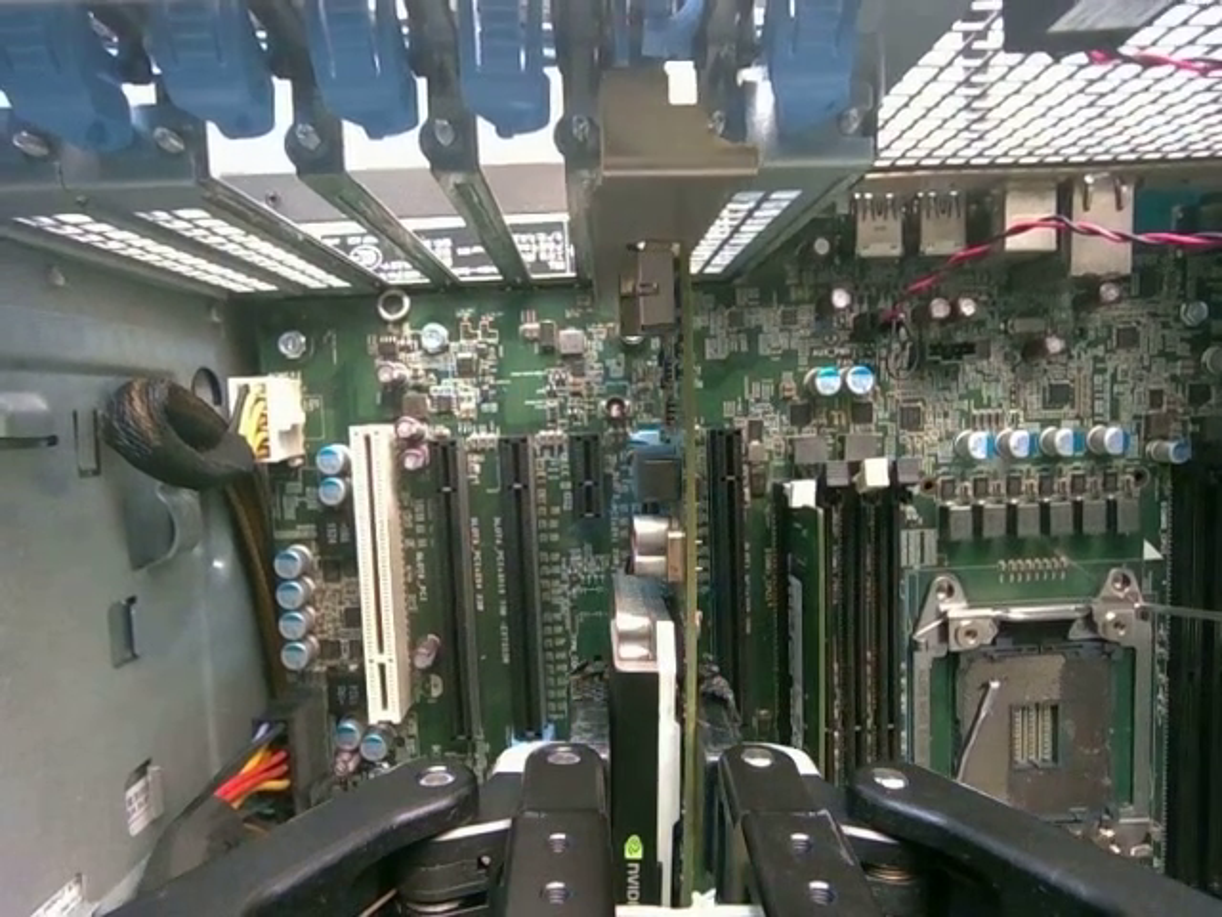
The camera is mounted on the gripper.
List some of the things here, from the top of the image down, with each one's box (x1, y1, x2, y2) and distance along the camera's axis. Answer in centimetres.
1. blue plastic latch: [147, 0, 275, 139], 9.8 cm
2. blue plastic latch: [304, 0, 420, 139], 9.6 cm
3. blue plastic latch: [458, 0, 550, 138], 10.1 cm
4. blue plastic latch: [764, 0, 859, 136], 9.9 cm
5. blue plastic latch: [0, 2, 134, 153], 9.8 cm
6. green computer motherboard: [262, 214, 1218, 862], 22.9 cm
7. blue silver capacitor: [842, 365, 876, 397], 21.8 cm
8. white PCI slot: [349, 424, 411, 724], 21.5 cm
9. black PCIe slot: [706, 430, 752, 714], 22.0 cm
10. black PCIe slot: [569, 434, 603, 522], 21.9 cm
11. black PCIe slot: [498, 436, 546, 737], 22.0 cm
12. black PCIe slot: [430, 441, 481, 737], 22.6 cm
13. blue silver capacitor: [315, 443, 351, 476], 21.6 cm
14. black PCIe slot: [1167, 462, 1222, 894], 23.5 cm
15. blue silver capacitor: [317, 478, 349, 508], 21.7 cm
16. blue silver capacitor: [273, 544, 313, 579], 21.9 cm
17. blue silver capacitor: [275, 577, 315, 611], 21.9 cm
18. blue silver capacitor: [277, 606, 317, 640], 22.0 cm
19. blue silver capacitor: [281, 636, 319, 672], 22.0 cm

